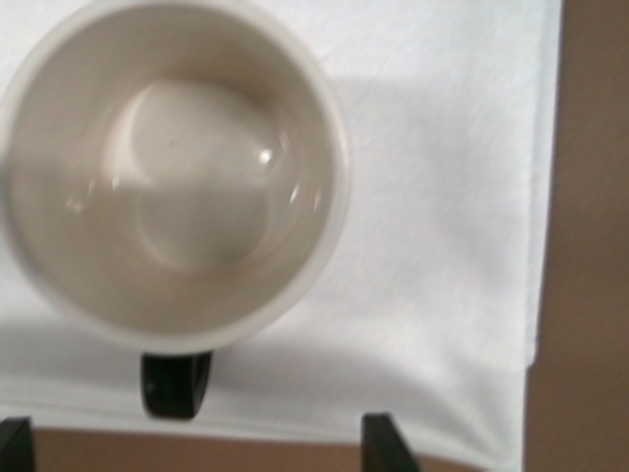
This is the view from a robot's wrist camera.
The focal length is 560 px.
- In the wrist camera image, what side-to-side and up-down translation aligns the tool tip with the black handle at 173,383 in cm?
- 0.9 centimeters to the left, 0.6 centimeters up.
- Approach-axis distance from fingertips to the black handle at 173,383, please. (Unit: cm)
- 1.6 centimeters.
